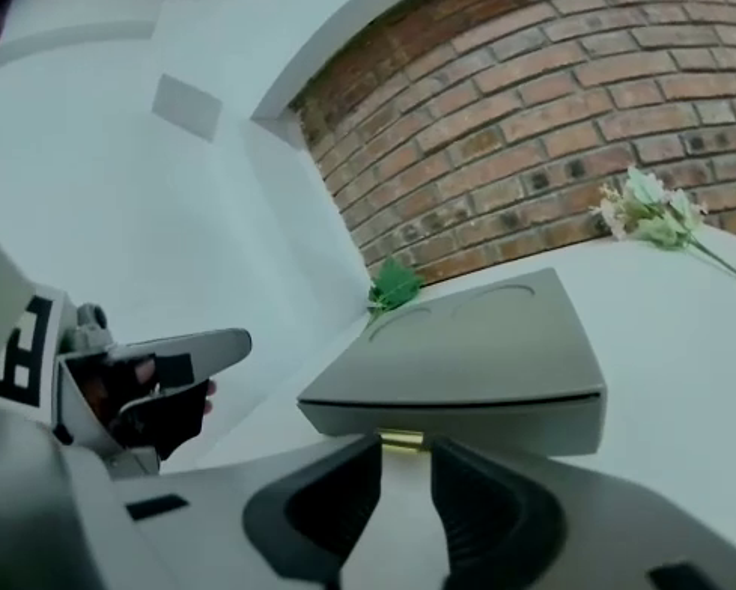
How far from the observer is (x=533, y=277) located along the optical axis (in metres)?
0.199

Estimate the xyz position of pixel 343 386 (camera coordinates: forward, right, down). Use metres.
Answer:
(0.191, -0.023, 0.080)

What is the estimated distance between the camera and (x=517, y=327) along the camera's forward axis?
14.0 cm

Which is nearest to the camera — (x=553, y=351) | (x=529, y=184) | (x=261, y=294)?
(x=553, y=351)

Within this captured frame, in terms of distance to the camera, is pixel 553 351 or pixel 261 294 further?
pixel 261 294

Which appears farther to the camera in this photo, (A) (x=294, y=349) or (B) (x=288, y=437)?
(A) (x=294, y=349)

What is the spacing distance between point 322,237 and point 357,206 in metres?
0.131

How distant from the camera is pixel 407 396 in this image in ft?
0.442

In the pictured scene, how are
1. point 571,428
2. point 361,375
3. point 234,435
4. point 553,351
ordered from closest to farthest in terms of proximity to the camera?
1. point 571,428
2. point 553,351
3. point 361,375
4. point 234,435

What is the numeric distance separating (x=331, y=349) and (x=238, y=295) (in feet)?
0.836

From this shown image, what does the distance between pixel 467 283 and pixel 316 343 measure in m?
0.388

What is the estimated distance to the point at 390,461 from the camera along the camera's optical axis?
0.141 m

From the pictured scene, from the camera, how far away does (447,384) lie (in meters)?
0.125

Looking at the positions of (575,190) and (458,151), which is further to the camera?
(458,151)

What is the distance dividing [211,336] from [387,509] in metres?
0.164

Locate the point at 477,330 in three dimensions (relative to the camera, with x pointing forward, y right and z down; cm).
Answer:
(16.6, 8.8, 2.7)

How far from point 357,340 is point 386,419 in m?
0.151

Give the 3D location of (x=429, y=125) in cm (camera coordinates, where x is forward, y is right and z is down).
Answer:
(45.5, 12.7, -39.4)

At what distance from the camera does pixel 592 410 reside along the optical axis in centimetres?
6.2

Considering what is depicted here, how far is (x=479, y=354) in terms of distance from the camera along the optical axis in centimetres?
13.6

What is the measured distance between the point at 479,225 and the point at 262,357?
597 mm

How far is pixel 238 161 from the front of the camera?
0.536 meters

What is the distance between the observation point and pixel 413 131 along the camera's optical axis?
0.481 m
